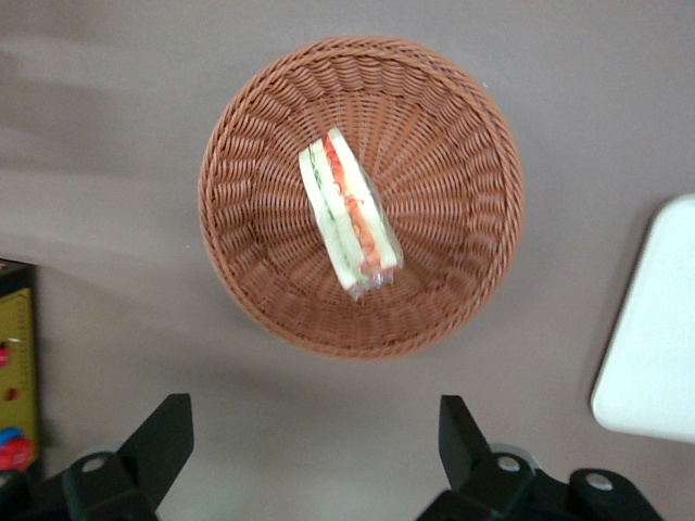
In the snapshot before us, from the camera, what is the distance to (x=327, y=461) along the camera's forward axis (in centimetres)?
52.3

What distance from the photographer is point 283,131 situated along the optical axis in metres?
0.41

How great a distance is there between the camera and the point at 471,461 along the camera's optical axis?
112 mm

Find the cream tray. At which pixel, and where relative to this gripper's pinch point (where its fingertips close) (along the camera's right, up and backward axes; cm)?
[657,326], offset (34.4, -1.2, -28.8)

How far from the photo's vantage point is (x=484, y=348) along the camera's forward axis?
47.1 cm

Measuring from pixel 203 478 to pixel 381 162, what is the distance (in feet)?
1.49

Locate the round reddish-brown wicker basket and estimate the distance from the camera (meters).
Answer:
(457, 173), 0.405 meters

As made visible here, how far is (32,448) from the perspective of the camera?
0.51m

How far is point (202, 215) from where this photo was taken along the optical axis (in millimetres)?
389

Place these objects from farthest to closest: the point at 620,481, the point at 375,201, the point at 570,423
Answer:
the point at 570,423
the point at 375,201
the point at 620,481

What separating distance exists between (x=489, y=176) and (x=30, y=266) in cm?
49.6

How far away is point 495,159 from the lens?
1.195 ft

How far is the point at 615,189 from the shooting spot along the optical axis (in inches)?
16.38

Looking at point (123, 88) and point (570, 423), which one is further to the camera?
point (570, 423)

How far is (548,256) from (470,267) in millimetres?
95

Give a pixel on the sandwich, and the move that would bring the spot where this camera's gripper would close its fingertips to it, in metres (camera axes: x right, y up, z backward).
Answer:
[349, 212], offset (0.011, 0.096, -0.174)

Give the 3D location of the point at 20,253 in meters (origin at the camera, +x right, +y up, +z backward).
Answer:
(-0.368, 0.014, -0.467)

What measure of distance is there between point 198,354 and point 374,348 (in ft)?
0.70

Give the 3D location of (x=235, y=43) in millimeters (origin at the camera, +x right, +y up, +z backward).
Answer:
(-109, 211, -397)

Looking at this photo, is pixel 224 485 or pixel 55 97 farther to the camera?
pixel 224 485
